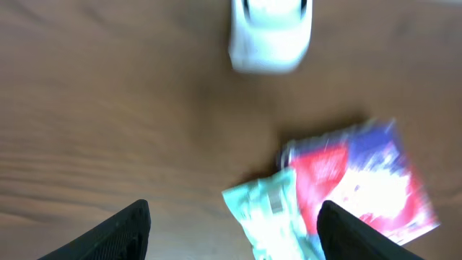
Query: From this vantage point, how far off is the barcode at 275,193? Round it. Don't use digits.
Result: twenty-three centimetres
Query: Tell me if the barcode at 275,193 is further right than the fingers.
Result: yes
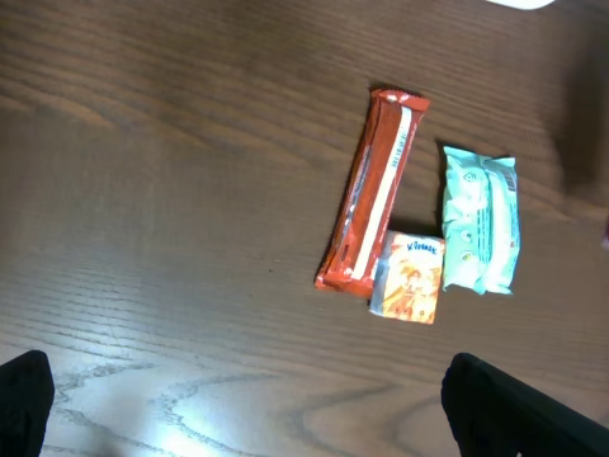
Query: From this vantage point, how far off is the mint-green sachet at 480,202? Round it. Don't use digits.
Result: thirty-four centimetres
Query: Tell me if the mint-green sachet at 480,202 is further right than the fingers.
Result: yes
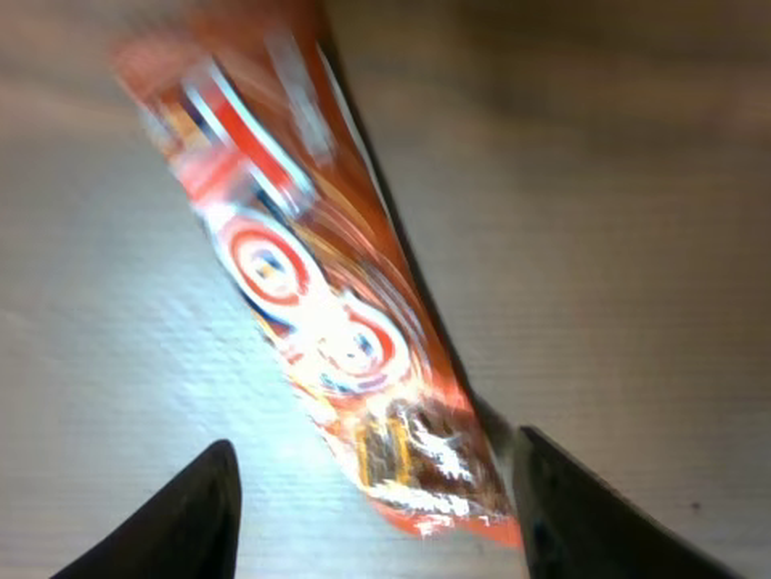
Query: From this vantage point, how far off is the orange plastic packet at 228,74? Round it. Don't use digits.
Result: twelve centimetres
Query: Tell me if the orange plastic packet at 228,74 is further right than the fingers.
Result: no
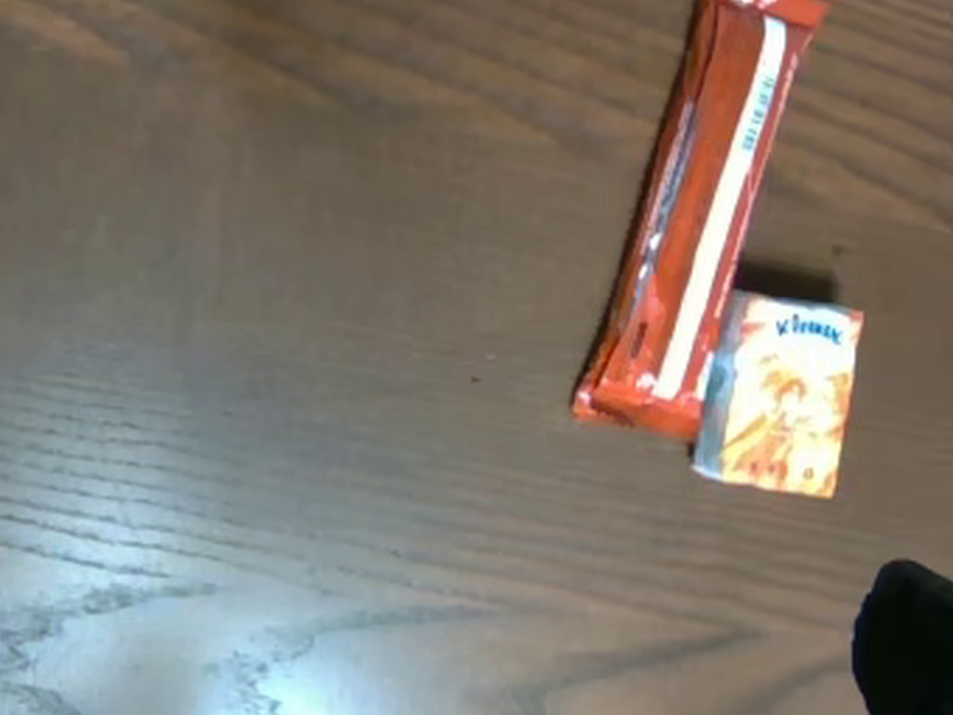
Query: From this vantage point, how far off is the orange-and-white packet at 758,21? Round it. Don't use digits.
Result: thirty-four centimetres
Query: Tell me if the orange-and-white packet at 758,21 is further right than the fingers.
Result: yes
